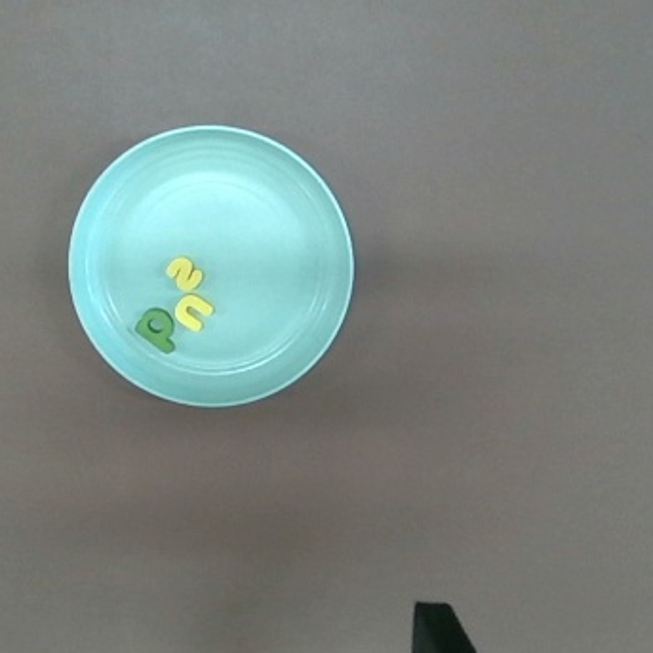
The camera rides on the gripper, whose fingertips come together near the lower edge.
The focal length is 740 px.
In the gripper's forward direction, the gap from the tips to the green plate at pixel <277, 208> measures 37.3 centimeters.
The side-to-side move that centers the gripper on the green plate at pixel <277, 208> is 3.2 centimeters to the right.
